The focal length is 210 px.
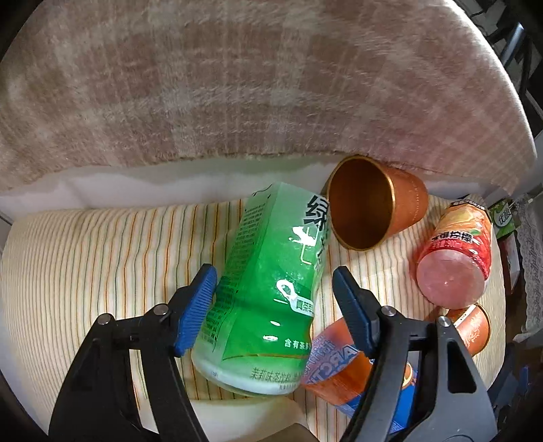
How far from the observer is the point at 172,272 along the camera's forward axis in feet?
0.465

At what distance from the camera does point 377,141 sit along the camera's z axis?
119 mm

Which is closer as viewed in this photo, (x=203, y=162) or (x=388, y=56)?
(x=388, y=56)

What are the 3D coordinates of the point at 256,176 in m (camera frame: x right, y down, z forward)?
(-0.011, -0.029, 0.151)

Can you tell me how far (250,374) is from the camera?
7.1cm

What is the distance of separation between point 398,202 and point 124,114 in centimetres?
16.7

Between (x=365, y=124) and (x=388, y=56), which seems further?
(x=365, y=124)

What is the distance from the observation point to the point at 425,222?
0.207 meters

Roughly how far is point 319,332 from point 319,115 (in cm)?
14.9

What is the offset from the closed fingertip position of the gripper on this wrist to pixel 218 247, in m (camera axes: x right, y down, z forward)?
(-0.041, -0.011, 0.024)

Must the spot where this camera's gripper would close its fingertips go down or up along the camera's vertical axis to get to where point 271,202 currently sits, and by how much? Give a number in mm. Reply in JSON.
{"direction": "up", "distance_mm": 42}

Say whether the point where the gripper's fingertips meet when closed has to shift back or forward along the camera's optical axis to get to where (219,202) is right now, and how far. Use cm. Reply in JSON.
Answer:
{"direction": "forward", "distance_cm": 4.1}

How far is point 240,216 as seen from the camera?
0.169 metres

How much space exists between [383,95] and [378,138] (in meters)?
0.037

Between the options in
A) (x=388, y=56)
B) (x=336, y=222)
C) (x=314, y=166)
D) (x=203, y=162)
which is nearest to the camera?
(x=388, y=56)

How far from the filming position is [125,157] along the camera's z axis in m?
0.098

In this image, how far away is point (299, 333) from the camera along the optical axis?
8.8 cm

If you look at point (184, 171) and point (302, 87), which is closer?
point (302, 87)

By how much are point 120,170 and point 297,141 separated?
0.118 metres

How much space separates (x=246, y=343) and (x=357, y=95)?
12.7cm

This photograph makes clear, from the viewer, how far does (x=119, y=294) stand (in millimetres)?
124

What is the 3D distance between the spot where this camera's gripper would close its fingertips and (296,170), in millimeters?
74

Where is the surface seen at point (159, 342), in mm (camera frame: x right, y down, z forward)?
(-38, 43, 54)

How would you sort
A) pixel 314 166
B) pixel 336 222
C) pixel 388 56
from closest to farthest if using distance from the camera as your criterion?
1. pixel 388 56
2. pixel 314 166
3. pixel 336 222

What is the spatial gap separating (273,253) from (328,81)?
3.38 inches

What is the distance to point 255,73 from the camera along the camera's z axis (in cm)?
7.1

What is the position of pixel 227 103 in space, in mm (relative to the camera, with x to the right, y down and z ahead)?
(-20, -51, 84)
